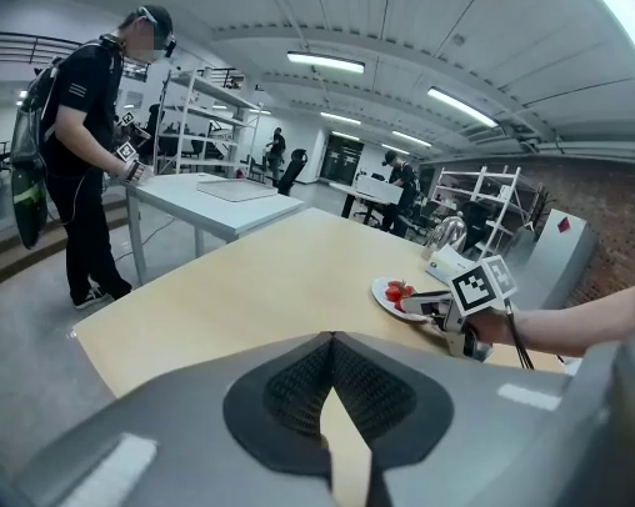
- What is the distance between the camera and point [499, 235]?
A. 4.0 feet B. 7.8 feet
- B. 7.8 feet
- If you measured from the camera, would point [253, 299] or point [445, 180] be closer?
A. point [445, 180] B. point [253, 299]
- B. point [253, 299]
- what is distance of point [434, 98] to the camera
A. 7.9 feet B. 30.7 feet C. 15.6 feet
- A. 7.9 feet
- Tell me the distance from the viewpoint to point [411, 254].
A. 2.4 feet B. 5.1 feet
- A. 2.4 feet
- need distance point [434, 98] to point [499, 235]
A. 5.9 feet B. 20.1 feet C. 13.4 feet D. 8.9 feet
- D. 8.9 feet
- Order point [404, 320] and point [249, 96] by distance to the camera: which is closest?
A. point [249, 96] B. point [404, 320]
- B. point [404, 320]
